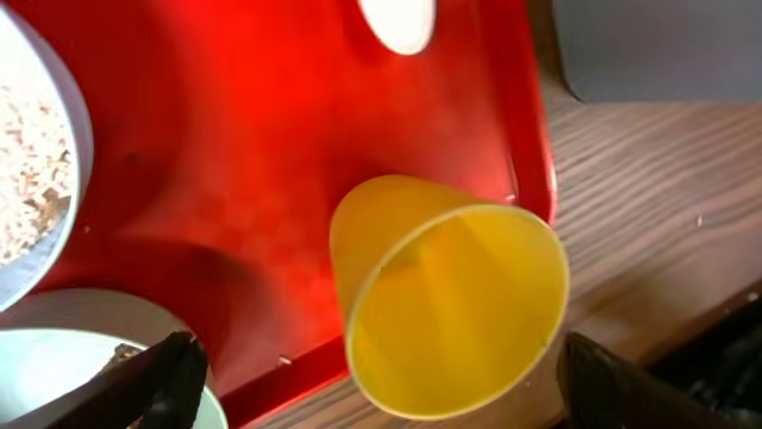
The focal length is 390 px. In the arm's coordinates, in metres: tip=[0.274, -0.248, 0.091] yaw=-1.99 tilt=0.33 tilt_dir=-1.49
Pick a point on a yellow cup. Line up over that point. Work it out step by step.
Yellow cup: at (447, 299)
Where the gripper would land: (360, 313)
Error right in the image ≈ 0.048 m
Error up in the image ≈ -0.025 m (measured in the arm's xy plane; from this camera angle, the point appears above the landing spot)
Image right, in the arm's axes = (cos(yaw), sin(yaw)) = (cos(-1.99), sin(-1.99)) = (-0.407, -0.913)
Image up, in the arm's axes = (-sin(yaw), cos(yaw)) = (0.913, -0.407)
Move = error right × image right + error up × image up = 0.048 × (-0.407, -0.913) + (-0.025) × (0.913, -0.407) = (-0.042, -0.034) m
Target = tip + move = (0.274, -0.248) + (-0.042, -0.034) = (0.232, -0.282) m
Distance to move = √((-0.042)² + (-0.034)²) = 0.054 m
Lined up before the move (within 0.02 m)? 0.054 ≥ 0.02, so no
